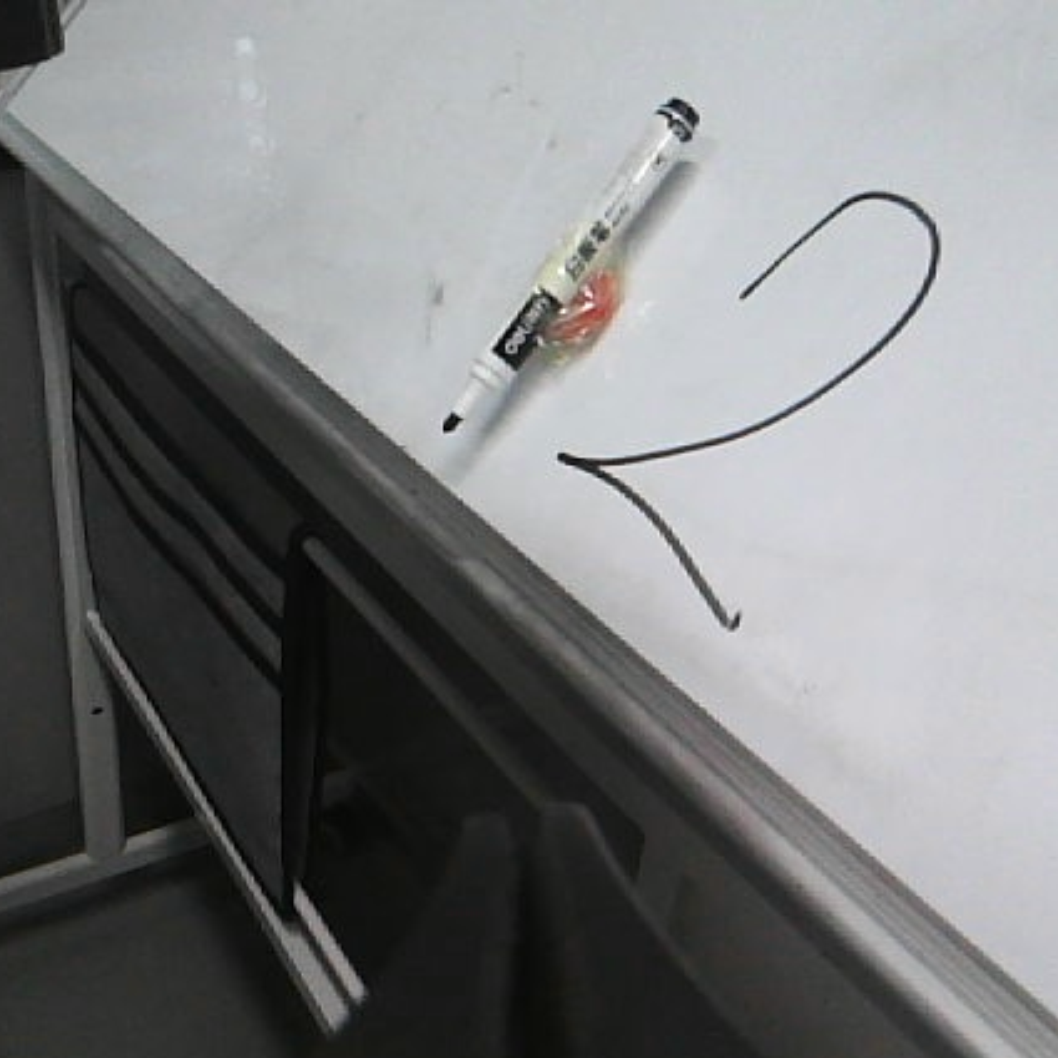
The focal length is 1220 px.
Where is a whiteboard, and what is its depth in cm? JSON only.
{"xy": [1019, 566], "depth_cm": 30.5}
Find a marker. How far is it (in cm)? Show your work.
Location: (670, 125)
Edge pixels: (449, 432), (689, 105)
Size in the image = sqrt((689 - 449)^2 + (432 - 105)^2) = 406 px
Physical size ≈ 13.6 cm
Distance = focal length * physical size / size in the image = 1220 * 13.6 / 406 = 40.9 cm
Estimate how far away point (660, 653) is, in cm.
35.4
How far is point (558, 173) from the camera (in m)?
0.473
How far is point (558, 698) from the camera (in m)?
0.377
